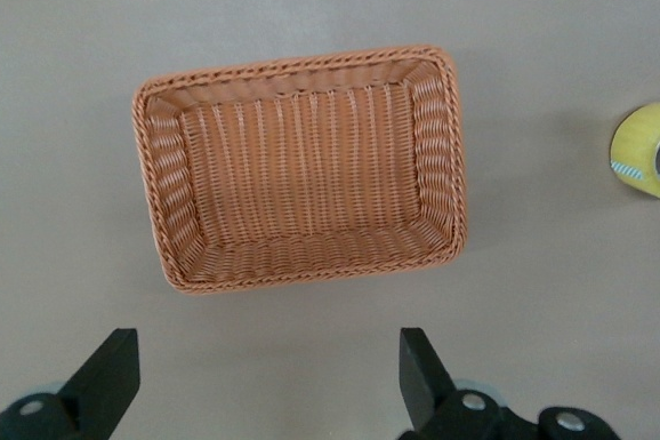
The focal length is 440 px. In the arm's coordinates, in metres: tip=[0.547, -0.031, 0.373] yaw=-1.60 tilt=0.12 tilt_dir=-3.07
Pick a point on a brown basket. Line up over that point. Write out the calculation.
Brown basket: at (306, 168)
Going straight down, the gripper lands at: (285, 160)
Gap right in the picture ≈ 0.025 m
Gap up in the picture ≈ -0.011 m
Picture right, in the arm's axes = (cos(yaw), sin(yaw)) = (cos(-1.60), sin(-1.60)) = (-0.029, -1.000)
Picture up, in the arm's axes = (-sin(yaw), cos(yaw)) = (1.000, -0.029)
Move = gap right · picture right + gap up · picture up = 0.025 · (-0.029, -1.000) + (-0.011) · (1.000, -0.029) = (-0.012, -0.025) m
New position = tip + move = (0.547, -0.031) + (-0.012, -0.025) = (0.535, -0.056) m
Distance to move = √((-0.012)² + (-0.025)²) = 0.028 m
Already lined up (within 0.02 m)? 0.028 ≥ 0.02, so no
